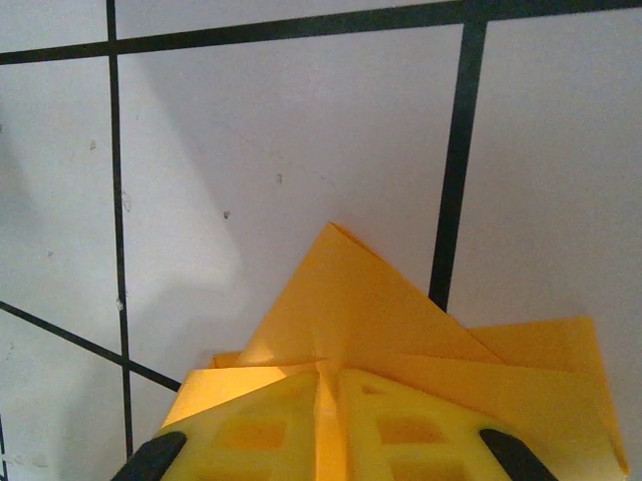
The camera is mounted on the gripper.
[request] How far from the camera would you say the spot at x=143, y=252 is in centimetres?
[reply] Around 12.1 cm.
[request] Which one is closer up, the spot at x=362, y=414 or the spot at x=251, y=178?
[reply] Looks like the spot at x=362, y=414.
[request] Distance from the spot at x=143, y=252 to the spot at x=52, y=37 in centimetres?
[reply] About 7.6 cm apart.
